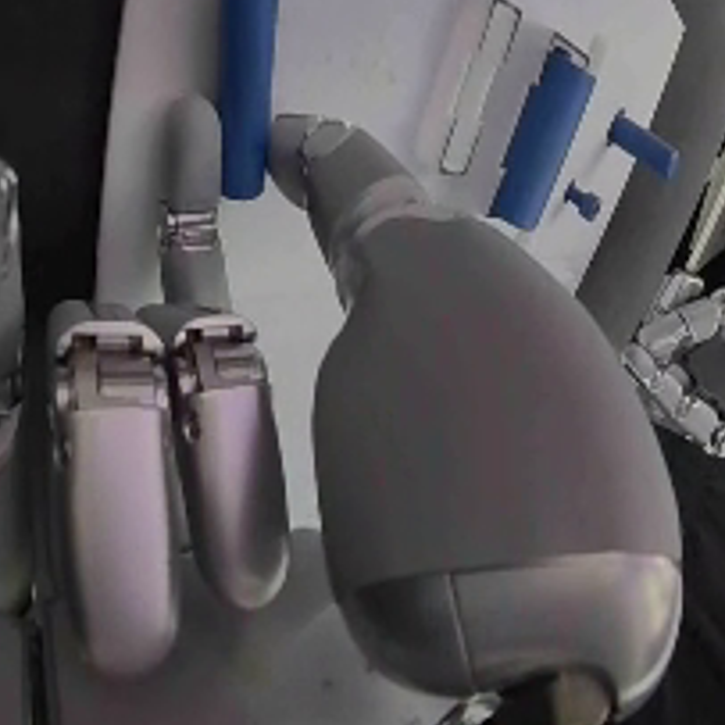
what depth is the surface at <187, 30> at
Approx. 97 millimeters
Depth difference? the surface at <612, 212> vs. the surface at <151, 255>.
Approx. 231 millimeters
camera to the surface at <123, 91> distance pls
Approx. 95 millimeters
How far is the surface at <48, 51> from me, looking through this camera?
Approx. 82 millimeters
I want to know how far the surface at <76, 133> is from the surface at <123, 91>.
Approx. 15 millimeters
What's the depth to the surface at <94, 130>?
Approx. 99 millimeters
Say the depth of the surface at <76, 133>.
Approx. 97 millimeters
